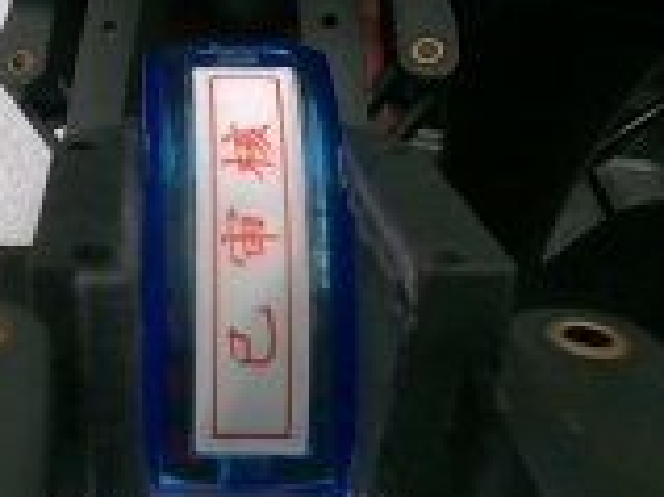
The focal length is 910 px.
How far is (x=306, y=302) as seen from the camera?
0.108 m

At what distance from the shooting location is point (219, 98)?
0.118 meters

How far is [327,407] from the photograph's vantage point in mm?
107

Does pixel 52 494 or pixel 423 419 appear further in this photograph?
pixel 423 419

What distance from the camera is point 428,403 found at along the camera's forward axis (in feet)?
0.303

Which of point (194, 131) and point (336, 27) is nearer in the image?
point (194, 131)

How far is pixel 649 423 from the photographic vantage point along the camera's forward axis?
0.074 metres

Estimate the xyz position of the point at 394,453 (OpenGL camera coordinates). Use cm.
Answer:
(0.6, -2.1, -9.4)

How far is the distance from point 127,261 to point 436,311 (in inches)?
1.18

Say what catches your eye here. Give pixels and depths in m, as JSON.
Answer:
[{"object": "stamp", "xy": [252, 265], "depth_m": 0.108}]

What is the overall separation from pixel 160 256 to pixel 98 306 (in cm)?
2.5

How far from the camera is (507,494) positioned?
0.083 meters

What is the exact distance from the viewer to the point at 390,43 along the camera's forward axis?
0.164 meters

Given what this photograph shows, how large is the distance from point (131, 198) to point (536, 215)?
15.89 inches

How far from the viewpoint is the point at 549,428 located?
0.075 m

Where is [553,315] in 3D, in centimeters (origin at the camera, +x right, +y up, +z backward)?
(2.0, -0.6, -8.9)

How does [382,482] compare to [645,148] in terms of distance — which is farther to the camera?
[645,148]

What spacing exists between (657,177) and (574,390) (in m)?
1.030
